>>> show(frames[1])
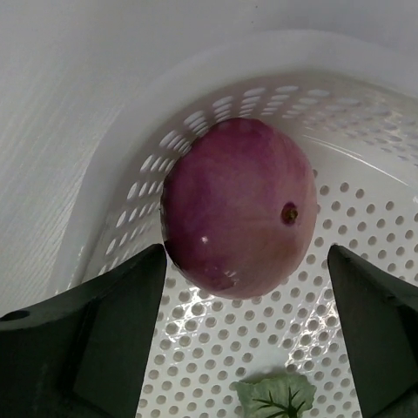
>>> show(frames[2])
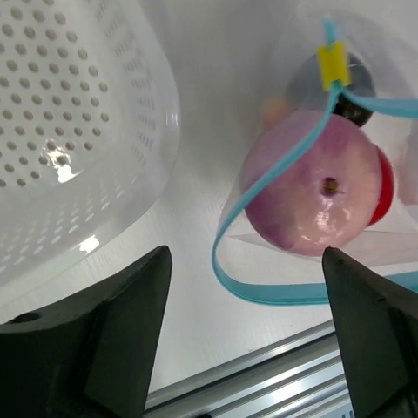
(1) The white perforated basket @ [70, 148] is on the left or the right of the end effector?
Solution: Pretty sure it's left.
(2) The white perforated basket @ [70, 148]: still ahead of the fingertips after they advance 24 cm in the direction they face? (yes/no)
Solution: no
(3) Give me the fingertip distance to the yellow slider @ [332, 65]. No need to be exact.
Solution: Around 8 cm, I'd say.
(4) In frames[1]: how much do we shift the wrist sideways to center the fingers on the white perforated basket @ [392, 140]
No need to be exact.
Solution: Best guess: 7 cm right.
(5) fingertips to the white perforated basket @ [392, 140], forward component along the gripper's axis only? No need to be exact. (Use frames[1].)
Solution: It's 5 cm.
